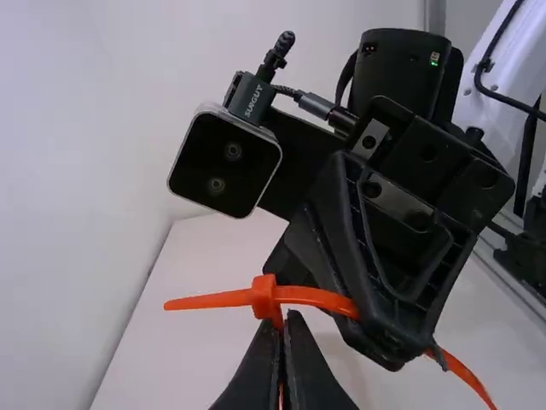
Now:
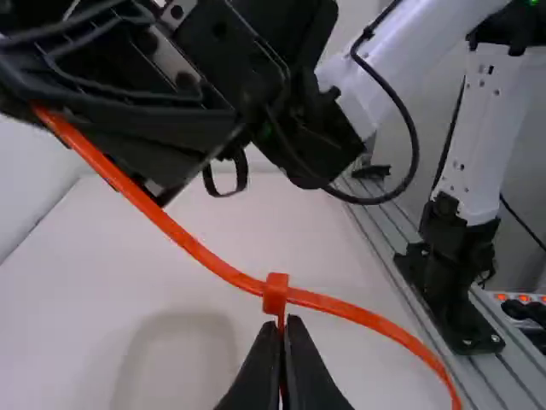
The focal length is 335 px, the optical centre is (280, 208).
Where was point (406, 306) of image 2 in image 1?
[524, 312]
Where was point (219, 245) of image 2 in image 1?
hidden
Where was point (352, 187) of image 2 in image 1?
hidden
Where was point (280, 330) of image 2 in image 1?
on the gripper
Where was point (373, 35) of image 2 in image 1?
moved
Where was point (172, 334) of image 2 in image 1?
hidden
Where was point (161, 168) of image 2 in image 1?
moved
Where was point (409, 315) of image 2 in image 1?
[530, 321]
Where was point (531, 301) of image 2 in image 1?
out of view
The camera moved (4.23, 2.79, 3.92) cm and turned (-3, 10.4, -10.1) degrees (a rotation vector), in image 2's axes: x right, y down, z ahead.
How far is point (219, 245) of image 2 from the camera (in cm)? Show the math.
Match in image 1: hidden, so can't triangulate
Estimated depth ~ 63.0 cm
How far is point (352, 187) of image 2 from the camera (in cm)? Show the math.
Match in image 1: hidden, so can't triangulate
Estimated depth ~ 81.5 cm
